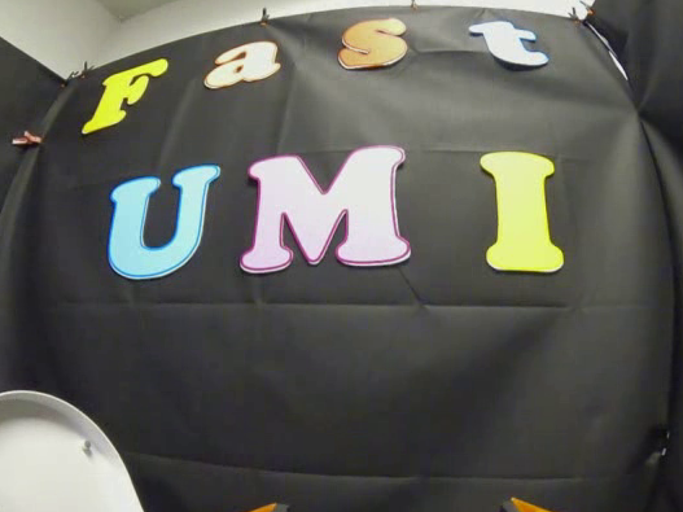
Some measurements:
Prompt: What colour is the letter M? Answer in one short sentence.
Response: The letter M is pale pink with a darker purple outline.

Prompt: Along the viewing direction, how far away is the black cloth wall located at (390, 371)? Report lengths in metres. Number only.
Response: 0.771

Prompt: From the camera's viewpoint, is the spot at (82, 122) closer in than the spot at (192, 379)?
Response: No

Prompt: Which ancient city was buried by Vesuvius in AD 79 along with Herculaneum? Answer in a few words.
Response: Pompeii

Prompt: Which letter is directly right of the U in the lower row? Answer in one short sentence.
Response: The letter M is directly to the right of the U.

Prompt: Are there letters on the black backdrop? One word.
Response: Yes

